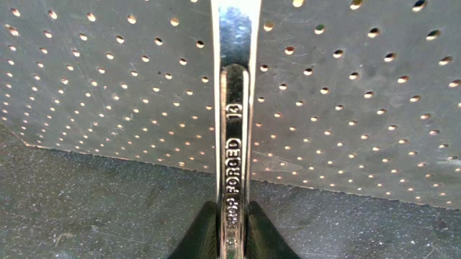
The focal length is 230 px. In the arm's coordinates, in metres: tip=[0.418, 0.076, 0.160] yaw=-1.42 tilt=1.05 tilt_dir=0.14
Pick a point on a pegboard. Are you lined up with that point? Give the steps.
Pegboard: pixel (106, 64)
Going straight down, the gripper lands at: (226, 216)
Gap right in the picture ≈ -0.090 m
Gap up in the picture ≈ 0.102 m
Picture right, in the arm's axes = (cos(yaw), sin(yaw)) = (cos(-1.42), sin(-1.42)) = (0.150, -0.989)
Picture up, in the arm's axes = (-sin(yaw), cos(yaw)) = (0.989, 0.150)
Move = gap right * picture right + gap up * picture up = -0.090 * (0.150, -0.989) + 0.102 * (0.989, 0.150) = (0.087, 0.104) m
New position = tip + move = (0.418, 0.076) + (0.087, 0.104) = (0.505, 0.180) m
Length of the move = sqrt(0.087^2 + 0.104^2) = 0.136 m
Lined up (within 0.02 m)? 0.136 >= 0.02, so no
